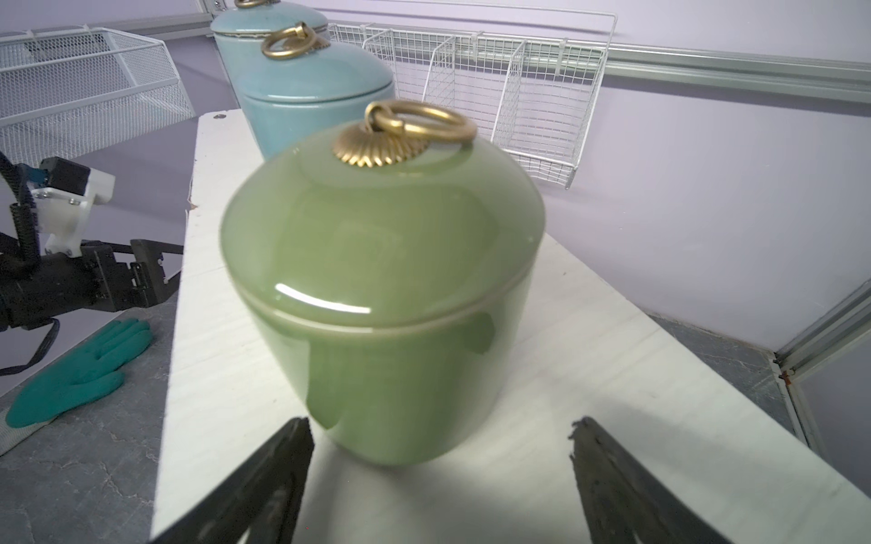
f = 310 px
the green jar horizontal side vs hand	left
EE vertical move in image to aim at the green jar	up
the green jar range from camera	2.3 inches
